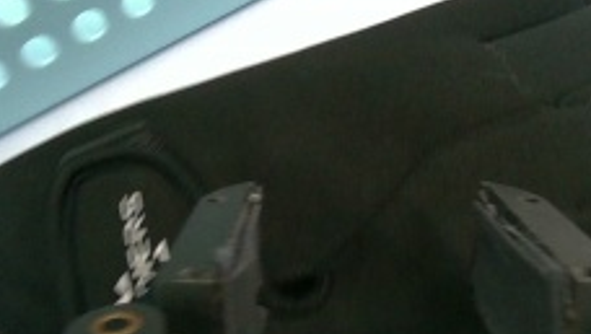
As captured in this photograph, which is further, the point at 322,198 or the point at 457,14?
the point at 457,14

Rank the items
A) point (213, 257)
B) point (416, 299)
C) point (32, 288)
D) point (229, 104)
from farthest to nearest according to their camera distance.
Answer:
point (229, 104) → point (32, 288) → point (416, 299) → point (213, 257)

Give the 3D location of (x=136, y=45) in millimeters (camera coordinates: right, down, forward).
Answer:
(-49, -37, 177)

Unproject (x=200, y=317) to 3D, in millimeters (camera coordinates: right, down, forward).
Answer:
(-12, 19, 69)

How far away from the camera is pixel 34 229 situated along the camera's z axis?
14.5 cm

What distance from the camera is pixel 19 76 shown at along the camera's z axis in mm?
162

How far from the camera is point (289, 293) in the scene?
117mm

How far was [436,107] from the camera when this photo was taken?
0.152m

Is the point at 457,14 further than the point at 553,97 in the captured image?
Yes

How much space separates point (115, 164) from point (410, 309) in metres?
0.089

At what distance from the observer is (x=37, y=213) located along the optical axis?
0.488 ft

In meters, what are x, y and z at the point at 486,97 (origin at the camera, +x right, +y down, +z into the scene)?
(0.052, -0.019, 0.153)

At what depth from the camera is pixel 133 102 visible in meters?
0.167

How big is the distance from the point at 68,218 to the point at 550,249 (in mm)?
115

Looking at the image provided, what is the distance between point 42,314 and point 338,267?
2.65 inches

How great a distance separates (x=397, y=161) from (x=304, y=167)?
24mm

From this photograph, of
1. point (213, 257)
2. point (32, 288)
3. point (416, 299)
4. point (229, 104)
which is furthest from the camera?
point (229, 104)

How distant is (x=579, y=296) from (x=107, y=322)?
0.186 ft

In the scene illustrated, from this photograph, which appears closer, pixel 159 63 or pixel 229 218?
pixel 229 218

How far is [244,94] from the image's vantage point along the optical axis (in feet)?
0.544

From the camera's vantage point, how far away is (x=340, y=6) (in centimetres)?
18.6

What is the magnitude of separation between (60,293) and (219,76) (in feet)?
0.250

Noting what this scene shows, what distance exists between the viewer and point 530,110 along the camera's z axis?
14.7 cm
